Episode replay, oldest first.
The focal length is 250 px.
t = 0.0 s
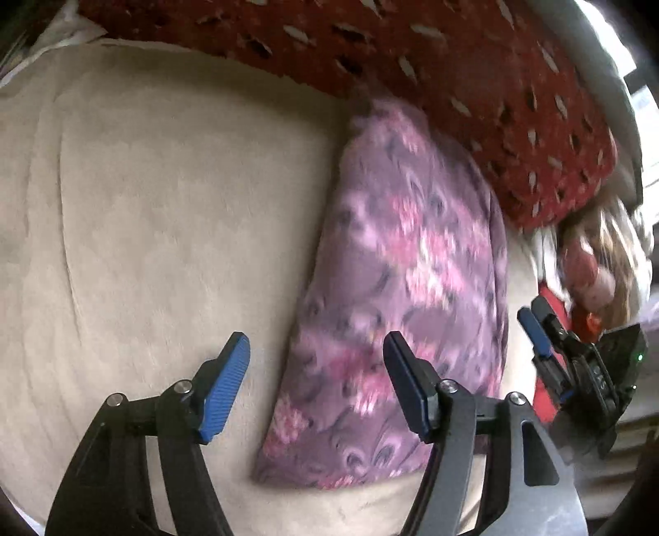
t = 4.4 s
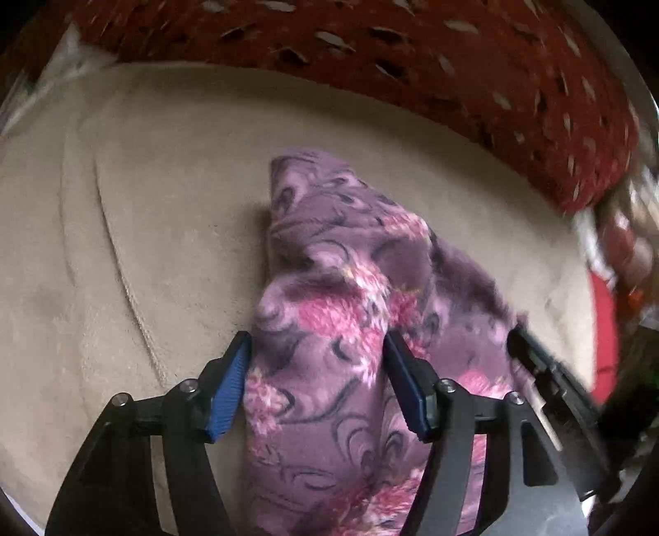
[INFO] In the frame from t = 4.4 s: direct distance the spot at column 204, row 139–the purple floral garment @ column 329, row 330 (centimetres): 15.4
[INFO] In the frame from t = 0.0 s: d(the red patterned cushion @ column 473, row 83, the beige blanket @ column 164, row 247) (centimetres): 36.8
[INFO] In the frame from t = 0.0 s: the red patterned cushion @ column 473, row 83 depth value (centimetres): 20.6
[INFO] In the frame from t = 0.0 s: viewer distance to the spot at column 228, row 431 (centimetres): 11.6
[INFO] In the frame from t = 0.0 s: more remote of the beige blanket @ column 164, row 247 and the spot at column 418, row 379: beige blanket @ column 164, row 247
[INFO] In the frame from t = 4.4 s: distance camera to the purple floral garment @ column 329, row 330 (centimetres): 9.0
